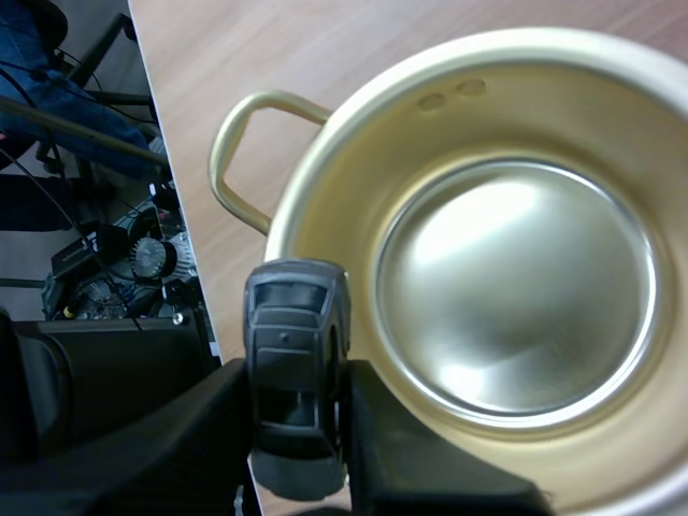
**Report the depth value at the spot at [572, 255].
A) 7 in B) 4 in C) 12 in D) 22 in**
A) 7 in

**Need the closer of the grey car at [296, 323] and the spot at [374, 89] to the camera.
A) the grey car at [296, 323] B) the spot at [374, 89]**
A) the grey car at [296, 323]

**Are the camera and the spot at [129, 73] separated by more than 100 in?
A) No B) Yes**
A) No

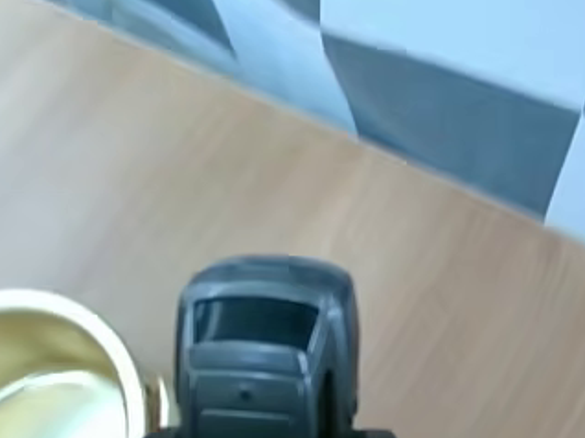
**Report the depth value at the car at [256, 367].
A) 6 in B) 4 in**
B) 4 in

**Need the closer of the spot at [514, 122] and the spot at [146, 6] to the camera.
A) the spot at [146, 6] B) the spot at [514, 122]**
B) the spot at [514, 122]

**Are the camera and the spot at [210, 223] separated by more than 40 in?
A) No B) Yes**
A) No

